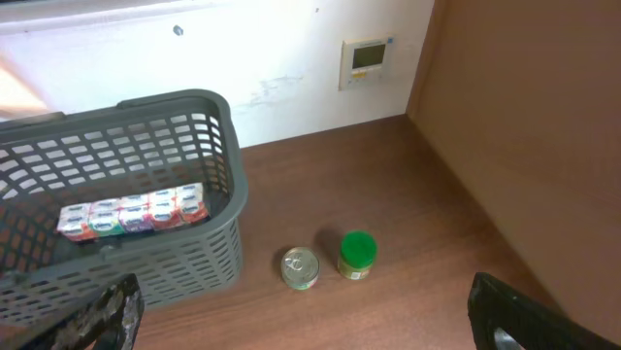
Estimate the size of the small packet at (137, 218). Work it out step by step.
Physical size ≈ 5.3 cm
Edges: (120, 222), (149, 217)
Apparent size = √((149 - 120)² + (222 - 217)²) = 29 px
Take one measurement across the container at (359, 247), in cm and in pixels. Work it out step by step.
Physical size ≈ 6.2 cm
Edges: (341, 252), (375, 258)
Apparent size = √((375 - 341)² + (258 - 252)²) = 35 px
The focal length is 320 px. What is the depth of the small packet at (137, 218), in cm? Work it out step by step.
Distance = focal length × physical size / apparent size = 320 × 5.3 / 29 = 58.5 cm
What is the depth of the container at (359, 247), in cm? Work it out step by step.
Distance = focal length × physical size / apparent size = 320 × 6.2 / 35 = 56.7 cm
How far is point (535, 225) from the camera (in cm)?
60.3
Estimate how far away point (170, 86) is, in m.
0.67
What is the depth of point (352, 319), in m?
0.57
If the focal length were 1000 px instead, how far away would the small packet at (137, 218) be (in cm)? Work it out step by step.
Distance = focal length × physical size / apparent size = 1000 × 5.3 / 29 = 182.8 cm
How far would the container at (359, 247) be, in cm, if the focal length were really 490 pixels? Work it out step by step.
Distance = focal length × physical size / apparent size = 490 × 6.2 / 35 = 86.8 cm
